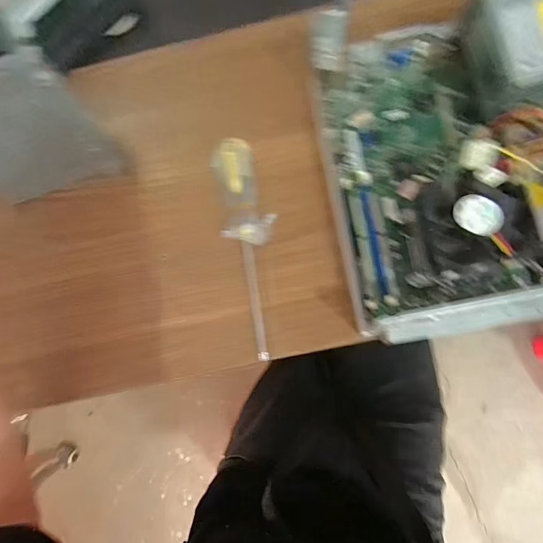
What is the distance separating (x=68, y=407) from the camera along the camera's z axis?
1060 mm

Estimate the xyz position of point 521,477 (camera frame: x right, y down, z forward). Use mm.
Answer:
(711, 587, 918)

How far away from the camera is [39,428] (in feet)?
3.312

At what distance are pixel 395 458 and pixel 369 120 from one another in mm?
413

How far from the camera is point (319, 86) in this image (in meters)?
0.455

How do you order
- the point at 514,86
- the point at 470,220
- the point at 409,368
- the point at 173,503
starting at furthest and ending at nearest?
the point at 173,503
the point at 409,368
the point at 514,86
the point at 470,220

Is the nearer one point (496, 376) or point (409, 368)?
point (409, 368)

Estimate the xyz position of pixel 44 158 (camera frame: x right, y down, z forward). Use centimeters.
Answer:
(-24.4, -11.6, 41.7)

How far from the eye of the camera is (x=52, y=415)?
3.393 feet

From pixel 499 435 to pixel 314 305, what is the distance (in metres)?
0.942

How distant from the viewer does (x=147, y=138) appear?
1.574ft

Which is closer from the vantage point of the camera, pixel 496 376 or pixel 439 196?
pixel 439 196

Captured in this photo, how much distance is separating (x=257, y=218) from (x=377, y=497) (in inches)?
14.21

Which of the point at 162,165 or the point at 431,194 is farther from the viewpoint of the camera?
the point at 162,165

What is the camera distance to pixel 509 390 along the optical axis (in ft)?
3.240

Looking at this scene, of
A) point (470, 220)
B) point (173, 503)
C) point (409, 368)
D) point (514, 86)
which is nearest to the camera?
point (470, 220)

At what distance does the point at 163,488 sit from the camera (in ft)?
3.277

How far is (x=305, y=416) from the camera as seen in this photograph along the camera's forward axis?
451 mm

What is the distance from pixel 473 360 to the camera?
3.325 ft

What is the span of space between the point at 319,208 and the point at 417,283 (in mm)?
143

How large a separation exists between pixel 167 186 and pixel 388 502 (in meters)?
0.475

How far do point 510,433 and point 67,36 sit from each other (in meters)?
1.304

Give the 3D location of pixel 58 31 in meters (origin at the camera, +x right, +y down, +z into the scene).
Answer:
(-0.267, -0.294, 0.511)
